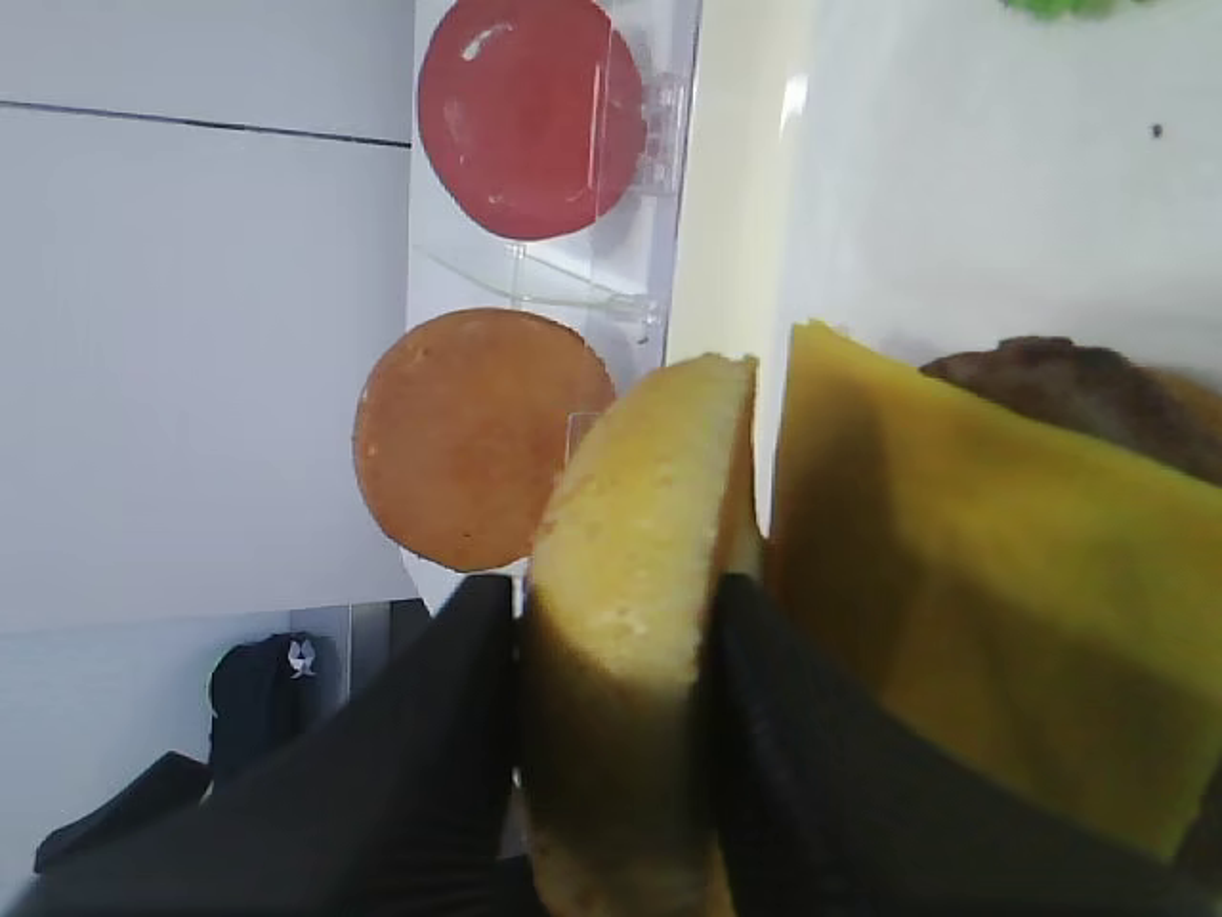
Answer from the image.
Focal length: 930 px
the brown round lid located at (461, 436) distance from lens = 32.1 cm
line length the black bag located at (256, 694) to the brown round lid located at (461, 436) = 114.0 cm
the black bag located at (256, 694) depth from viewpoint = 130.4 cm
